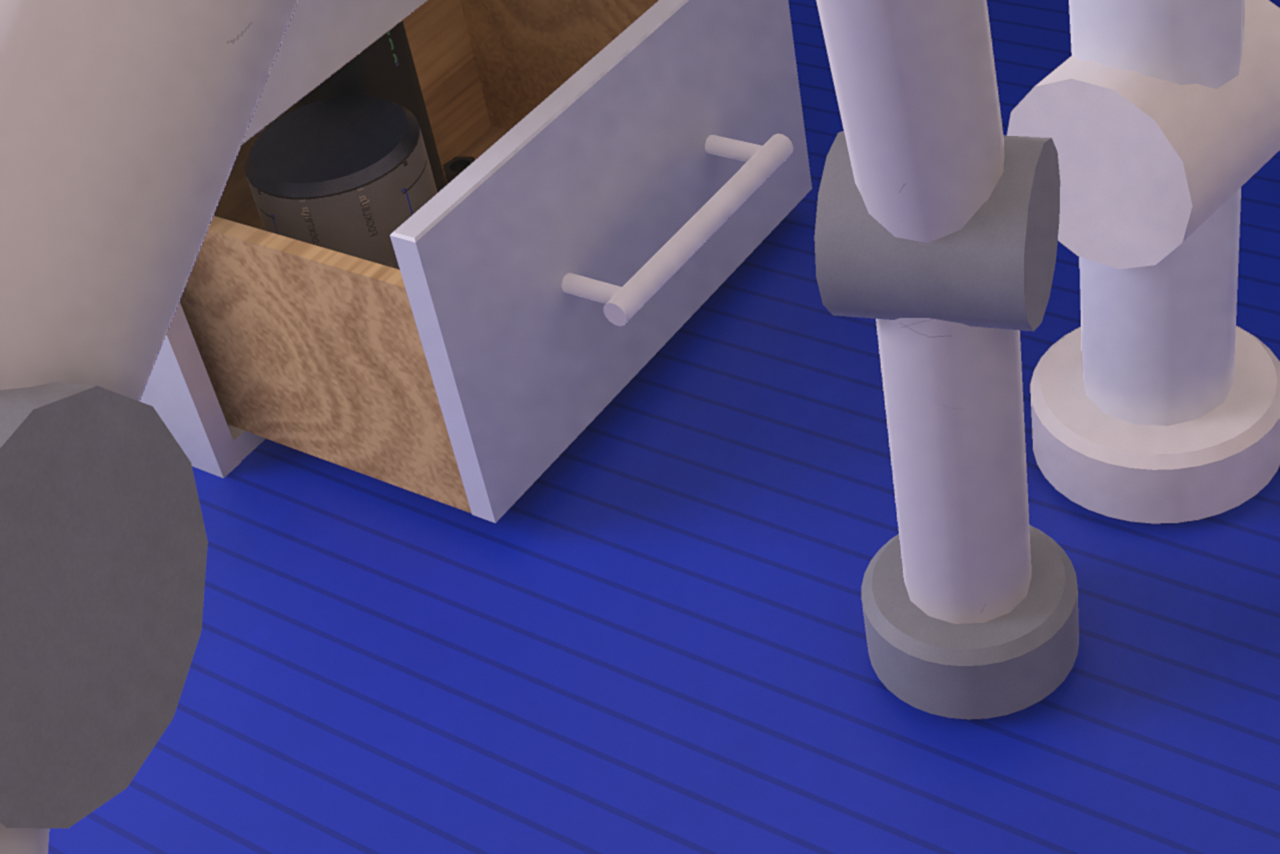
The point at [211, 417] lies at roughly 84.2 centimetres from the camera.
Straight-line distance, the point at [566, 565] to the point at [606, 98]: 18.3 centimetres.
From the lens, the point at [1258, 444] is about 72.9 centimetres away.
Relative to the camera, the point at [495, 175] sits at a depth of 72.8 centimetres.
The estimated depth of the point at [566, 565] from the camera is 78.2 centimetres.
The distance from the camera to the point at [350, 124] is 82.2 centimetres.
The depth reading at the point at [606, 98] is 77.3 centimetres.
